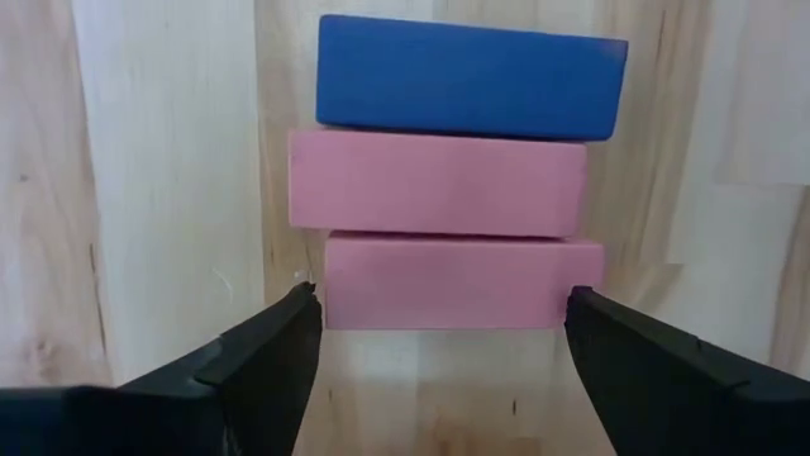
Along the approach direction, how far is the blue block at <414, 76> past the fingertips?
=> The approach depth from the fingertips to the blue block at <414, 76> is about 0.008 m.
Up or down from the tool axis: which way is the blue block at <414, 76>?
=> To aim directly at the blue block at <414, 76>, the end effector must shift, in its own frame, up.
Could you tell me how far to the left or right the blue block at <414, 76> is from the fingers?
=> The horizontal offset in the image from the tool tip to the blue block at <414, 76> is 0.009 m left.
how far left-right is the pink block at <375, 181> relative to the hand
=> Lining my fingers up with the pink block at <375, 181> takes a sideways move of 0.018 m left.
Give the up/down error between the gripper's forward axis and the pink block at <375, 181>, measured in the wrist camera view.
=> In the eye-in-hand camera, the up/down gap between the gripper's aim and the pink block at <375, 181> is 0.033 m up.
